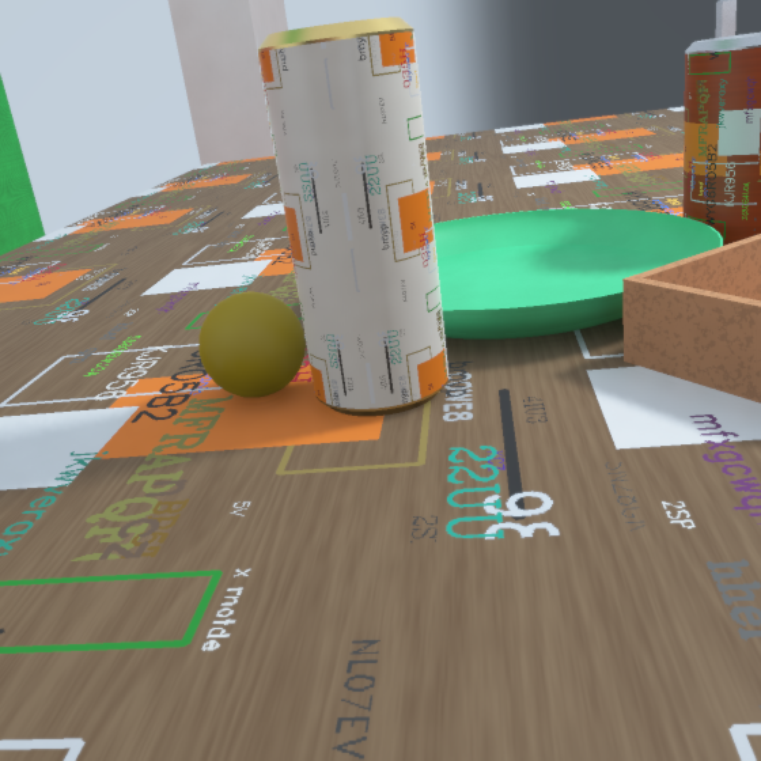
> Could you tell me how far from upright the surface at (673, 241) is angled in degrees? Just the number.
51
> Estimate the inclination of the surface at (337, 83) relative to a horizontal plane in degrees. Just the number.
90
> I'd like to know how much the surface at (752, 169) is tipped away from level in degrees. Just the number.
90
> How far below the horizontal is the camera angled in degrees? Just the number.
21
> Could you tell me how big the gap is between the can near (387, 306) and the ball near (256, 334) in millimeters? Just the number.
5
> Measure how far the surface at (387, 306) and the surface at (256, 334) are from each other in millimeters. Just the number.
57
